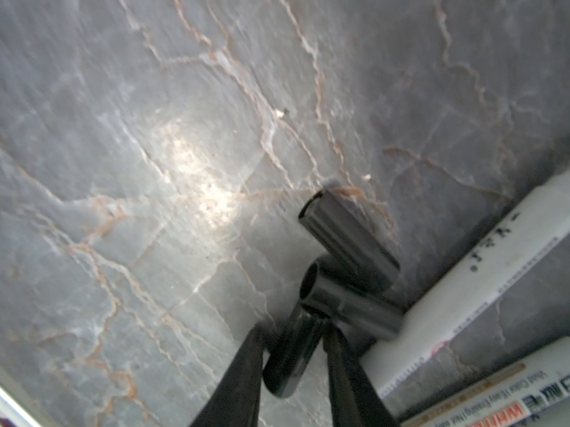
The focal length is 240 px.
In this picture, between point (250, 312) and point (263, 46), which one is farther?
point (250, 312)

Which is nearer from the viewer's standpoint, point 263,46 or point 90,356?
point 263,46

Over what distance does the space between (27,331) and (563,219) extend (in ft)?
0.620

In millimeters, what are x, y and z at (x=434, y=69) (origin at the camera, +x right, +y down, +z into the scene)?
(44, -39, 67)

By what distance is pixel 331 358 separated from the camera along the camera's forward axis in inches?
3.41

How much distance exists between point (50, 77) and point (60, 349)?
95 millimetres

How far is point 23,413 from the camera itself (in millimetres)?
112

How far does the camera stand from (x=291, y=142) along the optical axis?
75 millimetres

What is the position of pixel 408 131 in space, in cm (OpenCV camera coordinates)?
(3.8, -2.4, 7.3)

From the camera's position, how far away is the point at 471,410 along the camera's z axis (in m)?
0.094

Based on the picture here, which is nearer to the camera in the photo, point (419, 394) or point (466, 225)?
point (466, 225)

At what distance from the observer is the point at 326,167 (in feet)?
0.250

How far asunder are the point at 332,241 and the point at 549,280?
8.5 cm

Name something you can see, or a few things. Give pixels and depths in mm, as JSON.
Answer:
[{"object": "pens", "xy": [503, 266], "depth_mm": 73}]

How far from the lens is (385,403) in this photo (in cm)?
10.5

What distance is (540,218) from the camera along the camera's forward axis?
2.79 inches

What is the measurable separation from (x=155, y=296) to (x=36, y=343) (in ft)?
0.178

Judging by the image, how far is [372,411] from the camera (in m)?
0.061
